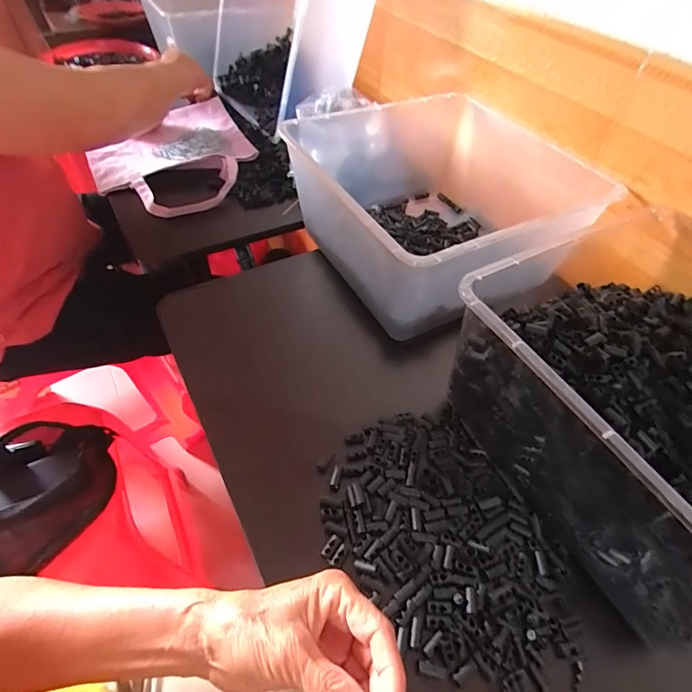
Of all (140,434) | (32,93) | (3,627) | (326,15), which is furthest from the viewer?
(140,434)

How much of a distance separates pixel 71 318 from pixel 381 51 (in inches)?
27.92

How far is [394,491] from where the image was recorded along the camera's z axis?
0.368 m

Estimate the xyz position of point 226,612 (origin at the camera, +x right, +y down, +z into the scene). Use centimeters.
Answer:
(-6.9, 15.5, 24.4)

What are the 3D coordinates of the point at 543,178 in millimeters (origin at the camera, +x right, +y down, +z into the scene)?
(248, -211, 527)

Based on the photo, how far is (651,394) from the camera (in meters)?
0.361

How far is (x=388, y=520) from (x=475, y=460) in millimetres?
101

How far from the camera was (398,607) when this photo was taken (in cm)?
31.1

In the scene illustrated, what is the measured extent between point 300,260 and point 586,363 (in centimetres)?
37.6

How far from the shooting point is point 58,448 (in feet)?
2.156

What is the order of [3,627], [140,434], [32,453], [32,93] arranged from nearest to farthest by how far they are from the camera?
[3,627] < [32,93] < [32,453] < [140,434]

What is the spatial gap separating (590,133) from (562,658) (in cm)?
52.4

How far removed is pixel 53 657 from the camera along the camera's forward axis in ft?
0.849

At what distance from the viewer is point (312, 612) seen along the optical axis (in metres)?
0.242

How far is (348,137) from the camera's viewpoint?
630 mm

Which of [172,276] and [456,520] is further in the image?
[172,276]

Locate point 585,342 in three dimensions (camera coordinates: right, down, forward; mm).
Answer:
(210, -3, 368)

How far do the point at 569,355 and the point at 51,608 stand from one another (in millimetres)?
426

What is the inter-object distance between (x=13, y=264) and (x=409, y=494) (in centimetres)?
66.7

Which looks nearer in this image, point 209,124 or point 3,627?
point 3,627

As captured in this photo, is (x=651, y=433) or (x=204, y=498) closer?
(x=651, y=433)

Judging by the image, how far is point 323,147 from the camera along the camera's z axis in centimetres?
64.7

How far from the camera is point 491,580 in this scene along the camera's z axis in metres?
0.328
